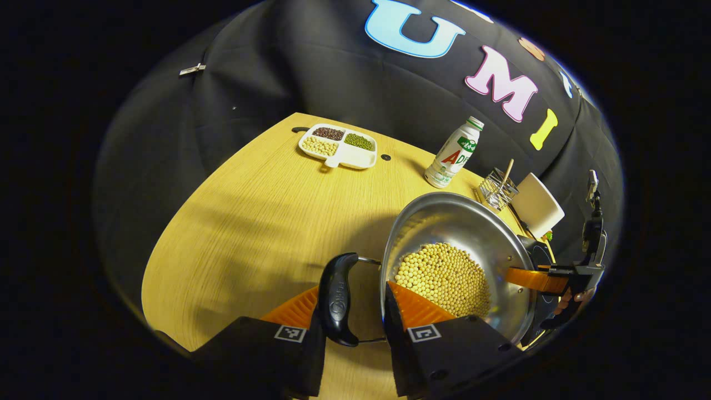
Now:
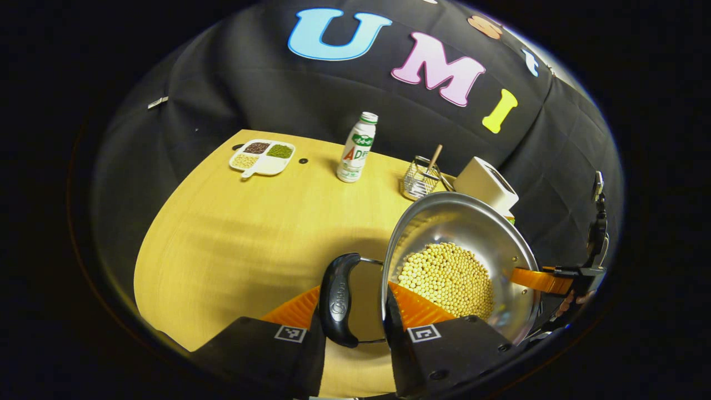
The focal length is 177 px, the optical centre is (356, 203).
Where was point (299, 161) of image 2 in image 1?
[381, 156]
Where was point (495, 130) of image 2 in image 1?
[538, 147]
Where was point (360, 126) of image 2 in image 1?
[469, 130]
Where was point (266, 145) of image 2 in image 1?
[340, 133]
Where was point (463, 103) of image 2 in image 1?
[519, 119]
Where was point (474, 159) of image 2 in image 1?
[531, 175]
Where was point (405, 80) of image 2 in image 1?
[476, 89]
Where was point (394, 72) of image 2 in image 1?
[467, 80]
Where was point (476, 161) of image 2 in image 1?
[533, 178]
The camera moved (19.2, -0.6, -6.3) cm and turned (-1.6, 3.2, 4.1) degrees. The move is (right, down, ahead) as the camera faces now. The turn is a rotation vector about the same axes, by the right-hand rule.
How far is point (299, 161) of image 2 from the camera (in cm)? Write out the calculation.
Match in image 1: (381, 156)
Lens distortion: too large to triangulate
Depth ≈ 48.0 cm
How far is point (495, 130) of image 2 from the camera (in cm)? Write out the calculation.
Match in image 1: (538, 147)
Lens distortion: too large to triangulate
Depth ≈ 59.1 cm
